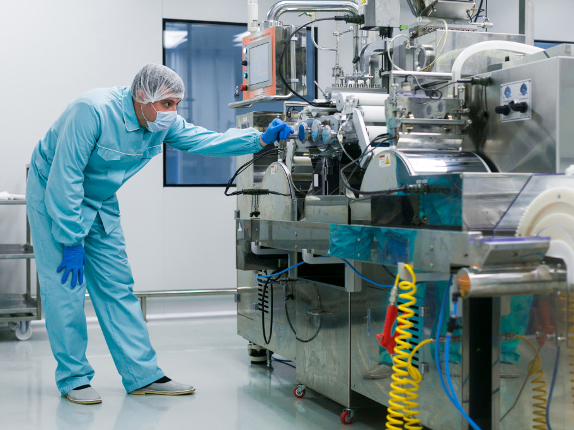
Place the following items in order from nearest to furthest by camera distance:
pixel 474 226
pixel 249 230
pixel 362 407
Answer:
pixel 474 226 → pixel 362 407 → pixel 249 230

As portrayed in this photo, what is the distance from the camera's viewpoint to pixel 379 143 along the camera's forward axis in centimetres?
204

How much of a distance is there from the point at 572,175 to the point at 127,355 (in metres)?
1.92

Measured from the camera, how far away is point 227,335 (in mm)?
4064

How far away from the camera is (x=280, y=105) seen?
4680 mm

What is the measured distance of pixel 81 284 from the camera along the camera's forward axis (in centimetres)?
272

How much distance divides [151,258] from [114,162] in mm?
2094

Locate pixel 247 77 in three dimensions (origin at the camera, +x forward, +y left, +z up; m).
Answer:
(3.33, 0.20, 0.69)

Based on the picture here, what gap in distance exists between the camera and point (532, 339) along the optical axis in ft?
5.10

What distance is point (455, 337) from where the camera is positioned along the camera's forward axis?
166 centimetres

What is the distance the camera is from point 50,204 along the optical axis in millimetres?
2609

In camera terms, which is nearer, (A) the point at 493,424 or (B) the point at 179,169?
(A) the point at 493,424

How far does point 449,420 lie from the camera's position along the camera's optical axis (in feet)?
5.80

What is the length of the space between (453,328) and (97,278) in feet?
5.53

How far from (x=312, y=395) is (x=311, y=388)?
110 millimetres

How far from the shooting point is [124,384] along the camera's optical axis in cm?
280

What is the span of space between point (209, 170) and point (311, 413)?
108 inches

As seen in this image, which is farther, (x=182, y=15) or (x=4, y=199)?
(x=182, y=15)

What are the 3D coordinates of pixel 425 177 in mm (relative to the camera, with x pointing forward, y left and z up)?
(1661, -347, 93)

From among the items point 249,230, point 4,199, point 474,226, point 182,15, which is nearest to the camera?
point 474,226

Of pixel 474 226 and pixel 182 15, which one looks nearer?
pixel 474 226

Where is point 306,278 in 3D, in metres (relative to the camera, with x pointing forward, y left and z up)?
(2.69, -0.08, -0.26)

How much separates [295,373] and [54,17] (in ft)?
9.53
